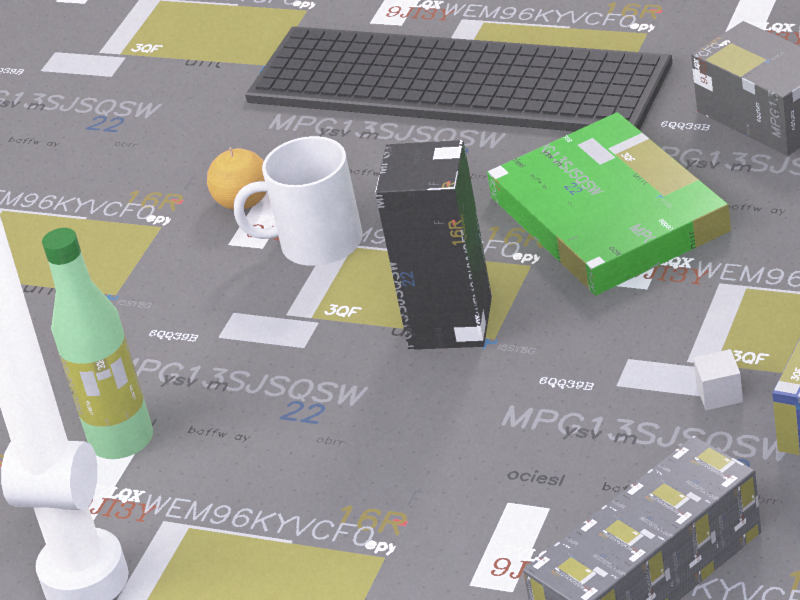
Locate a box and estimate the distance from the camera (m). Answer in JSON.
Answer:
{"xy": [434, 244], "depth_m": 2.256}

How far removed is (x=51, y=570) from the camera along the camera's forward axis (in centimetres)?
213.8

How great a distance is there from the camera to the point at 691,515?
6.602ft

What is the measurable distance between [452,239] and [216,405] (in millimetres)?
273

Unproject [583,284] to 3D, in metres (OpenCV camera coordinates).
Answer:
(0.172, -0.015, 2.372)

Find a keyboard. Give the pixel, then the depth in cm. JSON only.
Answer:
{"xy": [459, 79], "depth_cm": 264.1}

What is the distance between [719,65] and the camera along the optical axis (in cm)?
248.9

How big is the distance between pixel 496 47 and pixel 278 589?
30.61 inches

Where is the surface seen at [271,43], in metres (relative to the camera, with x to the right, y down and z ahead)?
(-0.141, -0.282, 2.786)

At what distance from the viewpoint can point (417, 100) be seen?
8.611 feet

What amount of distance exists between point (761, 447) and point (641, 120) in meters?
0.496

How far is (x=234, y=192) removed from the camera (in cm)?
251.8

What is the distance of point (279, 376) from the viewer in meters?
2.342

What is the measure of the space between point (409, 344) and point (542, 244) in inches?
7.19

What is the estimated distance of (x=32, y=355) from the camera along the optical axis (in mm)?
2001

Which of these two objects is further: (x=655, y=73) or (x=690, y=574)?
(x=655, y=73)

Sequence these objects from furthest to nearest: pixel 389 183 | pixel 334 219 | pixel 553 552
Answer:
pixel 334 219, pixel 389 183, pixel 553 552

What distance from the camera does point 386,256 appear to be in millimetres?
2456
